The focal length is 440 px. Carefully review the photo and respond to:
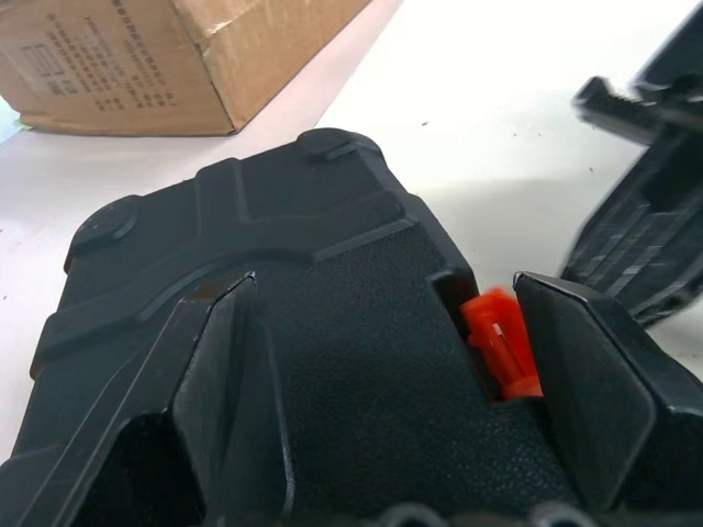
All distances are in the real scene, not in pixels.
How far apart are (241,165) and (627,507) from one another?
15.7 centimetres

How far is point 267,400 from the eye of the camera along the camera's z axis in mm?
91

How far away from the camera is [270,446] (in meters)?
0.085

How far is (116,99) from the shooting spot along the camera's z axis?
350 millimetres

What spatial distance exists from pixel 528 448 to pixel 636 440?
2.0 centimetres

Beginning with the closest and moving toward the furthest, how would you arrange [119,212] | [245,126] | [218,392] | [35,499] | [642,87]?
1. [35,499]
2. [218,392]
3. [642,87]
4. [119,212]
5. [245,126]

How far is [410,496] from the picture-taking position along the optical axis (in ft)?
0.244

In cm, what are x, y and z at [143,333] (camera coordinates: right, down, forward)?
(-5.7, 1.9, 11.8)

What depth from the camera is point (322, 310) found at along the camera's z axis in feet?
0.344

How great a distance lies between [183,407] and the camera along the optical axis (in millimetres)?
61

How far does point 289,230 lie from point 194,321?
0.061 meters

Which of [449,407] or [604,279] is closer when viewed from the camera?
[449,407]

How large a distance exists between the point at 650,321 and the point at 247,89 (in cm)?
31.0

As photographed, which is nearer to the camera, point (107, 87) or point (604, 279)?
point (604, 279)

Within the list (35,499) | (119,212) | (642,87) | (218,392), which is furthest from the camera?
(119,212)

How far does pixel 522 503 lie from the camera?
7.0cm

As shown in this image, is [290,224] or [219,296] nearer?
[219,296]

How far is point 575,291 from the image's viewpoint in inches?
3.17

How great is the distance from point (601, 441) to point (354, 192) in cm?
9.6

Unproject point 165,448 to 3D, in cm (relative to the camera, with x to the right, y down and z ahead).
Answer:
(-2.6, 2.6, 6.0)

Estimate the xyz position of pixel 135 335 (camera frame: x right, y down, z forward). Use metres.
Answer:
(-0.060, 0.020, 0.119)

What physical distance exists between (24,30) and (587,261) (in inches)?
16.49

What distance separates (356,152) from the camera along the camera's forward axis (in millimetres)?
159
